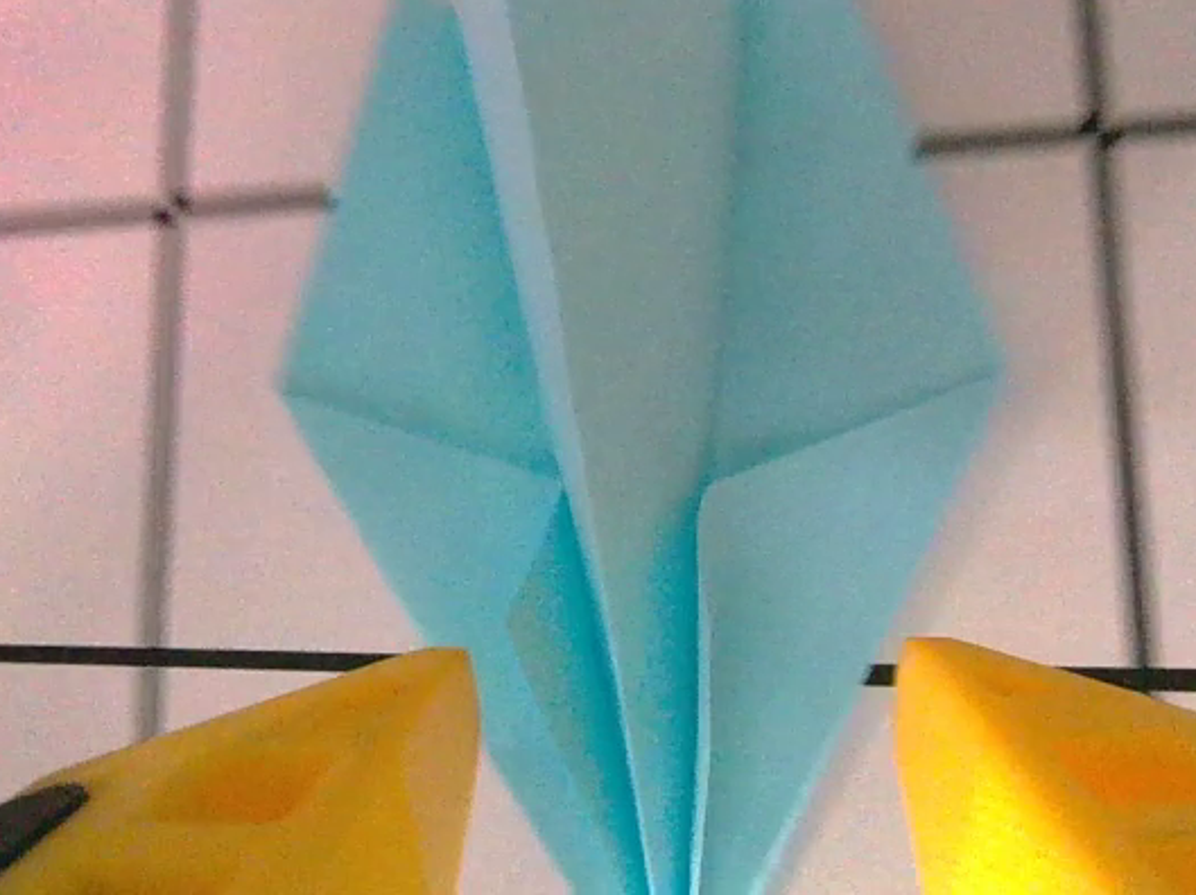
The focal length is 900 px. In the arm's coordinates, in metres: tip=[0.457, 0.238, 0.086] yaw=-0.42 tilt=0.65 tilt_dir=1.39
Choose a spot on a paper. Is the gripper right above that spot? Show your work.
Paper: pixel (645, 362)
Going straight down, the gripper lands at: (753, 608)
Offset right in the image: about -0.019 m
Offset up in the image: about 0.046 m
Image right, in the arm's axes = (cos(yaw), sin(yaw)) = (cos(-0.42), sin(-0.42)) = (0.913, -0.408)
Image up, in the arm's axes = (-sin(yaw), cos(yaw)) = (0.408, 0.913)
Move = offset right * image right + offset up * image up = -0.019 * (0.913, -0.408) + 0.046 * (0.408, 0.913) = (0.001, 0.050) m
Target = tip + move = (0.457, 0.238) + (0.001, 0.050) = (0.458, 0.288) m
Distance to move = sqrt(0.001^2 + 0.050^2) = 0.050 m
Lined up (within 0.02 m)? 0.050 >= 0.02, so no
